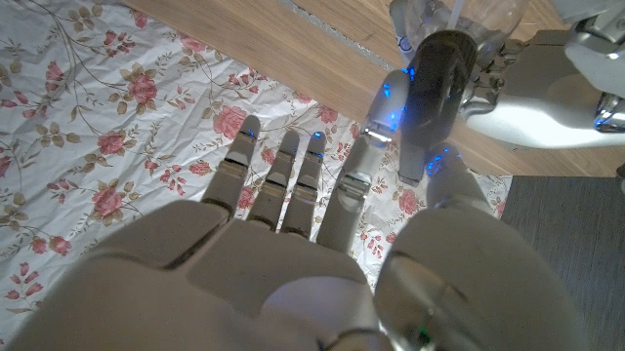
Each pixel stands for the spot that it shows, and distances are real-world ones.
> Any idea how far pixel (512, 157) is from pixel (331, 57)? Reply in plain English.
I get 55.4 cm.
> Where along the depth axis is pixel (350, 115), counting from the camera? Reply in plain English.
I'd estimate 64.6 cm.
> Compare the depth of pixel (331, 57) and pixel (512, 157); which is closer to the camera? Reply in plain English.
Pixel (331, 57), by the look of it.
> Kindly provide the distance between pixel (69, 154) and pixel (350, 115). Reply in plain English.
About 64.9 cm, straight-line.
> Do you think pixel (365, 258) or pixel (243, 29) is closer to the camera? Reply in plain English.
Pixel (243, 29).
> Need depth of pixel (262, 73) from the camera. Reply in plain English.
The depth is 57.0 cm.
> How far is pixel (69, 154) from where the picture was taken? Reply in plain English.
Its depth is about 44.7 cm.
> How long would a straight line from pixel (365, 258) to pixel (243, 29) be? Reply in plain English.
Looks like 60.4 cm.
